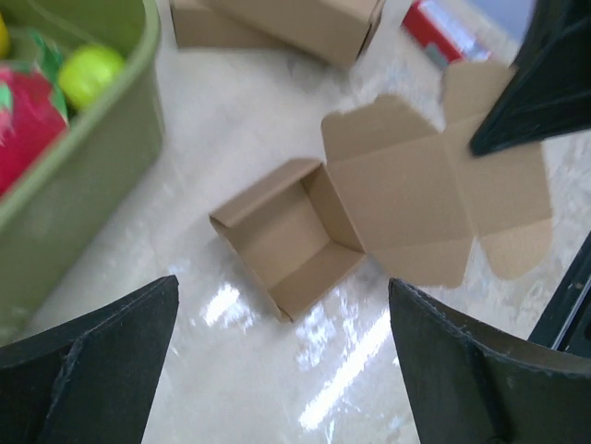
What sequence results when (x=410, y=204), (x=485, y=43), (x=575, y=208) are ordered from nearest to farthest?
(x=410, y=204)
(x=575, y=208)
(x=485, y=43)

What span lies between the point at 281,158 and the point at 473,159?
23.1 centimetres

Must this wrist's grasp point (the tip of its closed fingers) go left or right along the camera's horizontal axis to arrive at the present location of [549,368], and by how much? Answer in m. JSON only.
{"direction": "right", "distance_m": 0.049}

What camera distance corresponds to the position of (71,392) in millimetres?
78

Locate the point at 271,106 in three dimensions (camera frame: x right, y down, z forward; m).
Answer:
(-0.037, -0.150, 0.456)

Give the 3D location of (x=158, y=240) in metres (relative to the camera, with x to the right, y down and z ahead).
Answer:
(-0.151, 0.017, 0.379)

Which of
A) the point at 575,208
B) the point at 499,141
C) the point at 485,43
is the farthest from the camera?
the point at 485,43

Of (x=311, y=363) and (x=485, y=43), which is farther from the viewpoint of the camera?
(x=485, y=43)

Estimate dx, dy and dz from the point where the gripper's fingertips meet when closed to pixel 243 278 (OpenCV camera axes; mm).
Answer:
(-54, 33, 235)

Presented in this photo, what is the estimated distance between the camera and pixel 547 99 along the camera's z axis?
0.225 meters

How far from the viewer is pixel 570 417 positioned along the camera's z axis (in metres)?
0.053

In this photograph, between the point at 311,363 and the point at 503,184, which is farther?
the point at 311,363

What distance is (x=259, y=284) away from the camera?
33.6cm

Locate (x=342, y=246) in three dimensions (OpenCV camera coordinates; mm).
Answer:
(44, 23, 387)

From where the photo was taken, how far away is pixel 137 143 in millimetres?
323

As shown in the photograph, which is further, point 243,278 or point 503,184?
point 243,278

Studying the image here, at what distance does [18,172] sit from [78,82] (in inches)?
3.84

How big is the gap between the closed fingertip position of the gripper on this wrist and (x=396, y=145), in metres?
0.175

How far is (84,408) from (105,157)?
244 millimetres

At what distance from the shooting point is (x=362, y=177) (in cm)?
31.2

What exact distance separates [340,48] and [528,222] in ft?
0.862

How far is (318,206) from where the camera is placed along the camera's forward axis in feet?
1.264

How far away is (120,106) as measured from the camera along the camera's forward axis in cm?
26.0

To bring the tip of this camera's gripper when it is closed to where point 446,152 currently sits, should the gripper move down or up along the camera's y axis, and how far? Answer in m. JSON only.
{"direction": "up", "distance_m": 0.078}

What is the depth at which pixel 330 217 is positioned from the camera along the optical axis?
0.376 meters

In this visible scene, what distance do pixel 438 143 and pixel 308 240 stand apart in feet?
0.590
